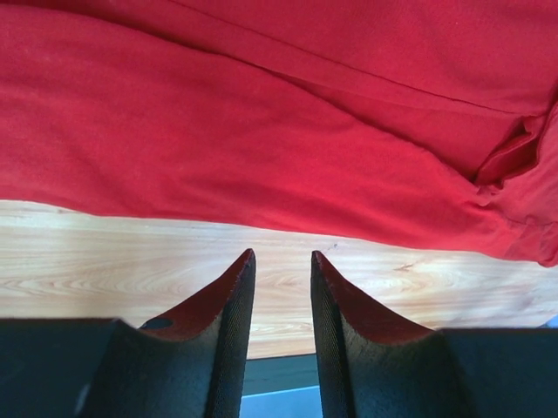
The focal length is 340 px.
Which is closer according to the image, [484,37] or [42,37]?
[42,37]

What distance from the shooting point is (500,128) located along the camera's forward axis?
0.854ft

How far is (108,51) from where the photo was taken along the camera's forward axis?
160mm

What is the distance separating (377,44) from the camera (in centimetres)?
19.0

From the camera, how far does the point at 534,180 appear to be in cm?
30.6

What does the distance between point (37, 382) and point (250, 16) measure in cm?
17.7

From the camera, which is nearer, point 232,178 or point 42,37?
point 42,37

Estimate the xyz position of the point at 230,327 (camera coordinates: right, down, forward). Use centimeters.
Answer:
(-1.3, 2.7, 7.8)

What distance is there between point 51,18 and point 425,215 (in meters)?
0.290

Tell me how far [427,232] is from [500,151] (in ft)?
0.295

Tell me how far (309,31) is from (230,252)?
0.606 feet

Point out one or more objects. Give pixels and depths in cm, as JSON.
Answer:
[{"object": "bright red t-shirt", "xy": [261, 113], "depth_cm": 20.4}]

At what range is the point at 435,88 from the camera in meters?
0.218

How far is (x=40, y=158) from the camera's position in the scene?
0.189 m

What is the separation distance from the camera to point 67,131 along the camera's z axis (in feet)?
0.599

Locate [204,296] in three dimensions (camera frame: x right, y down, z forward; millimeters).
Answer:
(-22, 23, 93)

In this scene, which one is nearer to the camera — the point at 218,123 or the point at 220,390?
the point at 220,390

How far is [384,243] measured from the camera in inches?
12.52
